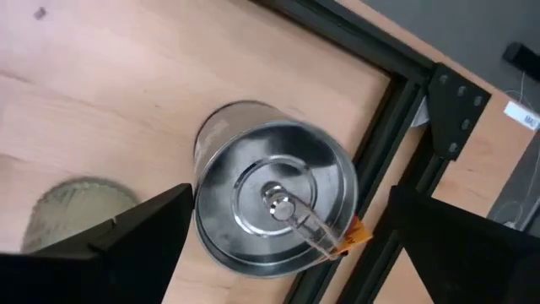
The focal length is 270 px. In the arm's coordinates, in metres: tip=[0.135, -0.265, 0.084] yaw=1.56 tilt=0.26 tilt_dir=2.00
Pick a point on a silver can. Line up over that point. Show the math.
Silver can: at (276, 189)
Where the gripper would land: (283, 183)
Error right in the picture ≈ -0.004 m
Error up in the picture ≈ -0.002 m
Picture right, in the arm's axes = (cos(yaw), sin(yaw)) = (cos(1.56), sin(1.56)) = (0.011, 1.000)
Picture up, in the arm's axes = (-sin(yaw), cos(yaw)) = (-1.000, 0.011)
Move = error right × picture right + error up × picture up = -0.004 × (0.011, 1.000) + (-0.002) × (-1.000, 0.011) = (0.002, -0.004) m
Goal = tip + move = (0.135, -0.265) + (0.002, -0.004) = (0.137, -0.269) m
Distance to move = √(0.002² + (-0.004)²) = 0.004 m
Lined up before the move (within 0.02 m)? 0.004 < 0.02, so yes
